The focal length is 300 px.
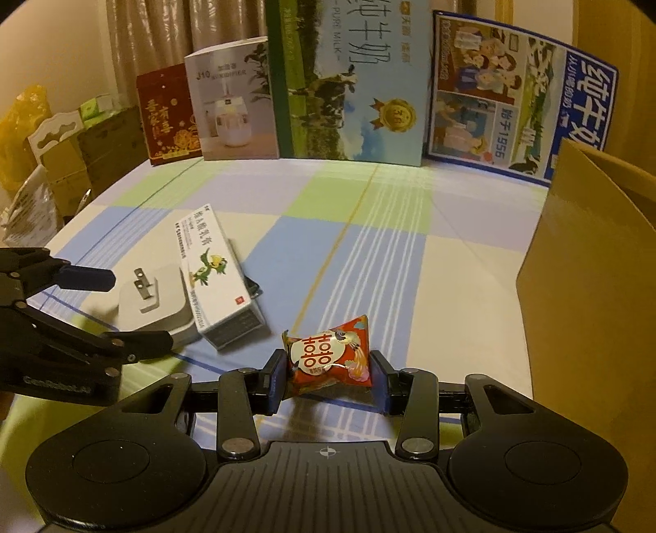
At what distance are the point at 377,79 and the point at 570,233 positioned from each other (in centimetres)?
29.2

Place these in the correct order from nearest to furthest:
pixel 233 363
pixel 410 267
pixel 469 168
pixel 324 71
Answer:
pixel 233 363 < pixel 410 267 < pixel 324 71 < pixel 469 168

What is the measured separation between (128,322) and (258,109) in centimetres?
32.7

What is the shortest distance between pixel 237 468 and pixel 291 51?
409mm

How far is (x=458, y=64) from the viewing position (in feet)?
0.966

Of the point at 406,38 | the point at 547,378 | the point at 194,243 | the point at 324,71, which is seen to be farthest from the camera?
the point at 324,71

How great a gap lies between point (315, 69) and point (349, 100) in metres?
0.060

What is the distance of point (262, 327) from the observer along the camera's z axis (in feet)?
0.675

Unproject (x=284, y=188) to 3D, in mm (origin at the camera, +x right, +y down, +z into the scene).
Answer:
(-49, -111, 347)

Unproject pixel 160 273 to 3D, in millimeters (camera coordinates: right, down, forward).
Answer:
(-125, -7, 208)

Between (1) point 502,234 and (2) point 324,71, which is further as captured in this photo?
(2) point 324,71

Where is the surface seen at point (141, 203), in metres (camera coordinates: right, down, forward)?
(-0.253, -0.108, 0.357)

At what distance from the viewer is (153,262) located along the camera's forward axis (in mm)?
264

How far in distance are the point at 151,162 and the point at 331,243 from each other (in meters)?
0.399

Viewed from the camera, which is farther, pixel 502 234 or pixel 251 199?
pixel 251 199

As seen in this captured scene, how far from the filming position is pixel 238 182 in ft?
1.211

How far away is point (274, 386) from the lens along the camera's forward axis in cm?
10.0

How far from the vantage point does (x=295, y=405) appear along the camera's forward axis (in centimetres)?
16.5

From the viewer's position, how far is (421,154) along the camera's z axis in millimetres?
369

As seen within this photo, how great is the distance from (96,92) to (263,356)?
1965 mm

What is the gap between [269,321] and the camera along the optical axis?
21.0cm

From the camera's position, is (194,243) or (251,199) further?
(251,199)

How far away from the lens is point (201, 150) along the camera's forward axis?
426 mm
